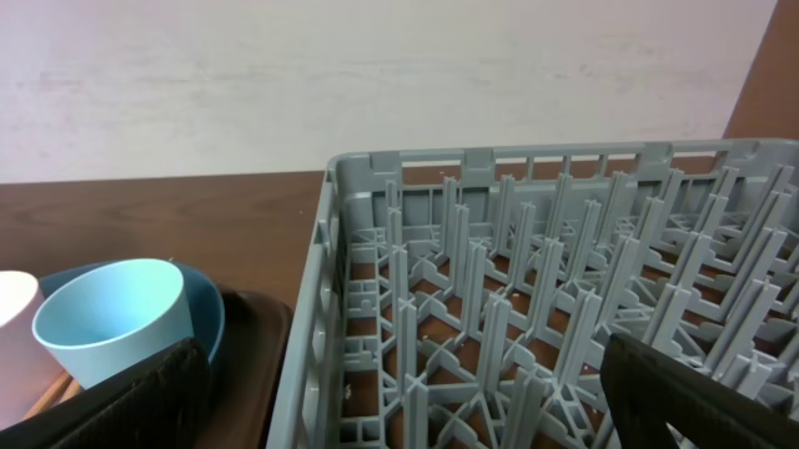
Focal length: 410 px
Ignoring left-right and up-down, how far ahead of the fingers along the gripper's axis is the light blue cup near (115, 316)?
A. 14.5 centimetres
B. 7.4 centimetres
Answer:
A
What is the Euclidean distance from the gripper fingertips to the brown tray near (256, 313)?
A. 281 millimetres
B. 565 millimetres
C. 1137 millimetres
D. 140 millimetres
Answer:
A
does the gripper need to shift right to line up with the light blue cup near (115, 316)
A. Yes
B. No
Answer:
B
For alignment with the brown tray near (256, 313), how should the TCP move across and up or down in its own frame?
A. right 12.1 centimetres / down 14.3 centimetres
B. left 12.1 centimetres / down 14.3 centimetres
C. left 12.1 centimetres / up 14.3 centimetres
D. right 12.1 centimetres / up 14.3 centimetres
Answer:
B
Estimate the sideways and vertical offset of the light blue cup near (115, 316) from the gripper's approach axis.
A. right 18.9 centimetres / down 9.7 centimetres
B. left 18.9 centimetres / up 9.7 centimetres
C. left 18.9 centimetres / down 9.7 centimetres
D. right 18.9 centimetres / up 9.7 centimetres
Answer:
C
